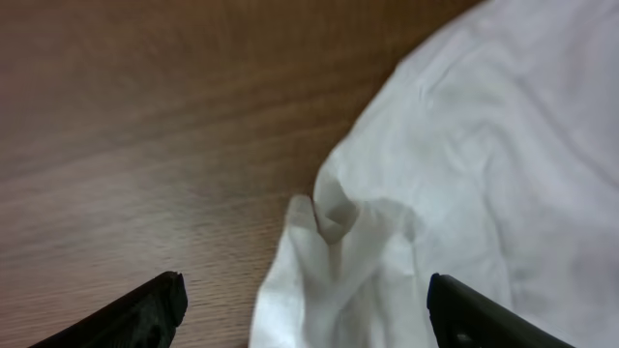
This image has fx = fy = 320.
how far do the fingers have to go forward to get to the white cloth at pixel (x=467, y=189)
Roughly 4.7 centimeters

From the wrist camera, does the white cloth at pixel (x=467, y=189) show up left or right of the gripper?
Right

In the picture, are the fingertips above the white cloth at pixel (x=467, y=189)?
No

